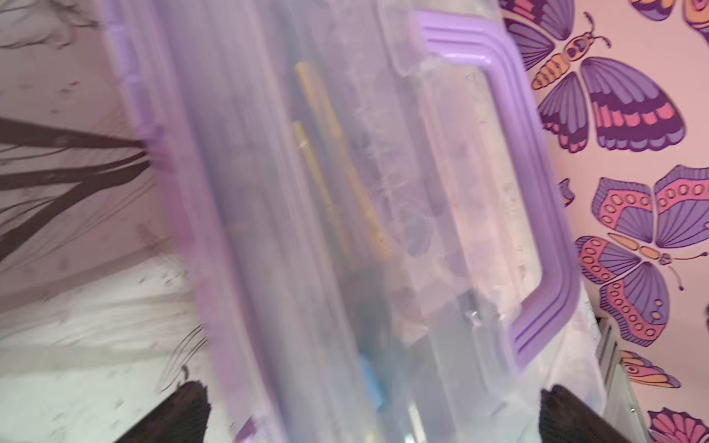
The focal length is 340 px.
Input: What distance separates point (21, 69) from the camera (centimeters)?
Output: 15.2
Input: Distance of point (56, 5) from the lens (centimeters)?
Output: 16.2
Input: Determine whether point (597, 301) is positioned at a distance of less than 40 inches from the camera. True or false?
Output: True.
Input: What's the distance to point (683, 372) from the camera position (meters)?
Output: 0.482
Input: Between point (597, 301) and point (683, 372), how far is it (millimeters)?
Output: 139
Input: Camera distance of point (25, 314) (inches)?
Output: 5.6
